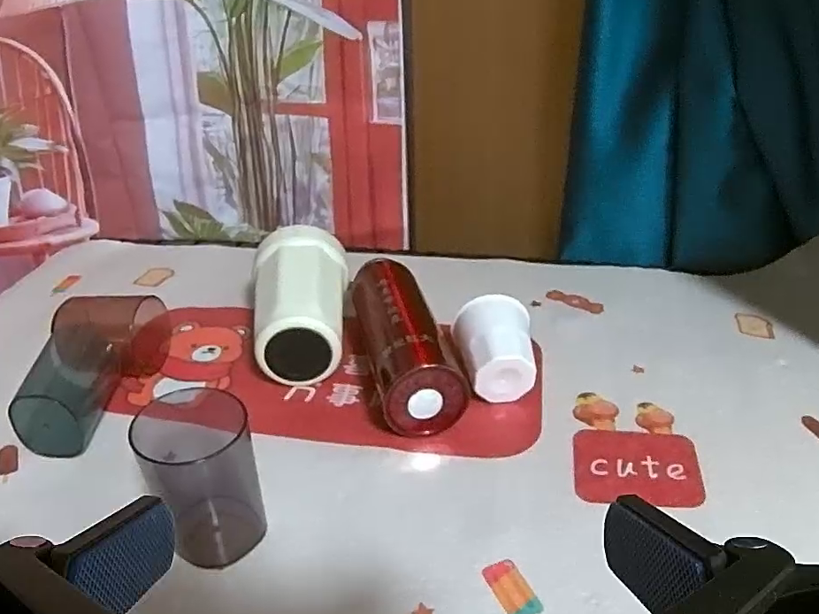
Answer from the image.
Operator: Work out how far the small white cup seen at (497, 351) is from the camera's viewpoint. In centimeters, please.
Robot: That's 49.1 cm.
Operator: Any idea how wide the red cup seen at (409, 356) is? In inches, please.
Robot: About 2.3 in, judging by the image.
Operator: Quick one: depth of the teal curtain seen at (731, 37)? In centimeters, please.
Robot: It's roughly 49.4 cm from the lens.
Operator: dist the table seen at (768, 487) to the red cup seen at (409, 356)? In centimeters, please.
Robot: roughly 28.1 cm
